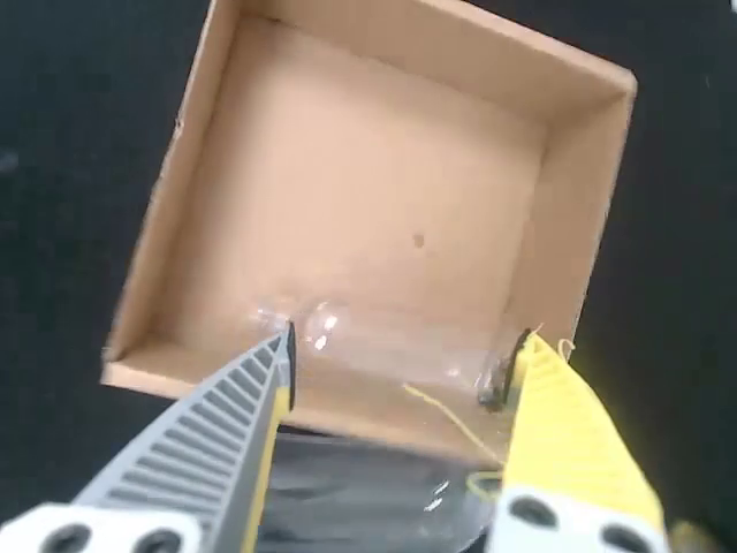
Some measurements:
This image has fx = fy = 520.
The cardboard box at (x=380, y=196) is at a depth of 24.7cm.
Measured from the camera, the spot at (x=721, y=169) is 26.2cm away.
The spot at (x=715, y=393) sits 26.4cm from the camera.
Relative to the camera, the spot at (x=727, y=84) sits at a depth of 26.3cm.
